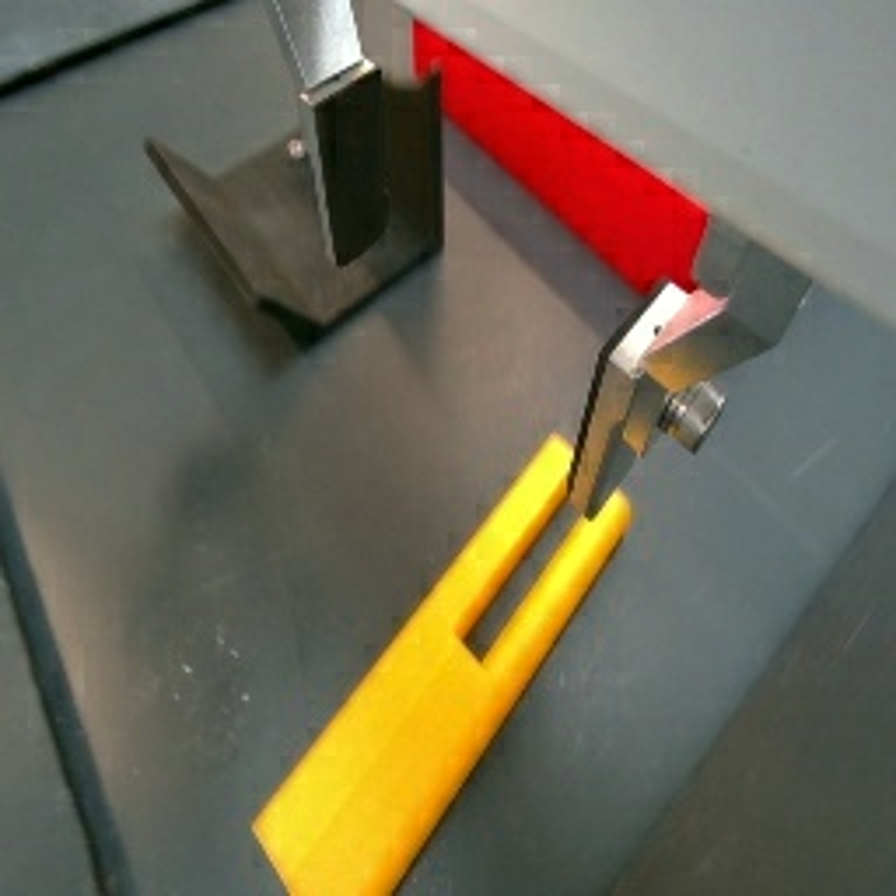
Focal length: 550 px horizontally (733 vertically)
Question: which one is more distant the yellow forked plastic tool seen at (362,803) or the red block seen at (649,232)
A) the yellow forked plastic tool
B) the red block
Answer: B

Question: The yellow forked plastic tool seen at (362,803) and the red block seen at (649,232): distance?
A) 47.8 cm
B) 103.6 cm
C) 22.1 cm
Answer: C

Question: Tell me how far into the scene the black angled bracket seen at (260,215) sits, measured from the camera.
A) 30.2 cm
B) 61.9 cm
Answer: A

